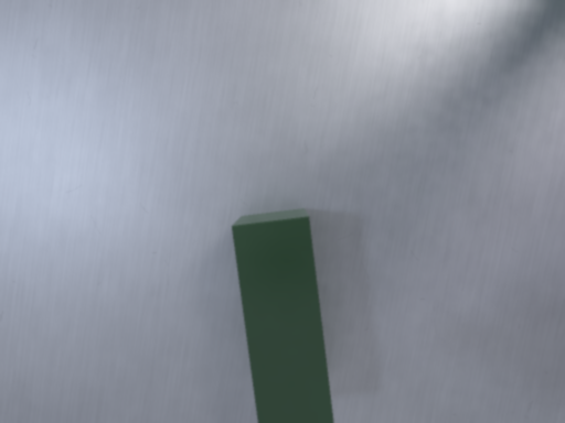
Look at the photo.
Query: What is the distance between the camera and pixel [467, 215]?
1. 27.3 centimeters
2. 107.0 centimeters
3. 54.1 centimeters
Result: 1.
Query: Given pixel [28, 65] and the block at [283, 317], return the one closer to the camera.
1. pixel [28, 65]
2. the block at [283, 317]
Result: 2.
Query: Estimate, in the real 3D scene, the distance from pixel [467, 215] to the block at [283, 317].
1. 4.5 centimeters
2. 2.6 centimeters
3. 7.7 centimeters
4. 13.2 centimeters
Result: 4.
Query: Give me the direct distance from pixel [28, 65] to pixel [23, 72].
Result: 0.5 centimeters
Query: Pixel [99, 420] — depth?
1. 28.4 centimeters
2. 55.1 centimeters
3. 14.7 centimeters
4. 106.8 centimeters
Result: 1.
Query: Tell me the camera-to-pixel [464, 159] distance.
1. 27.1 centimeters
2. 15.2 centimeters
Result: 1.
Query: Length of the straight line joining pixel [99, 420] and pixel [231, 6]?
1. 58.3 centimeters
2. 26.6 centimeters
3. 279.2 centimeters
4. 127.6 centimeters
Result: 2.
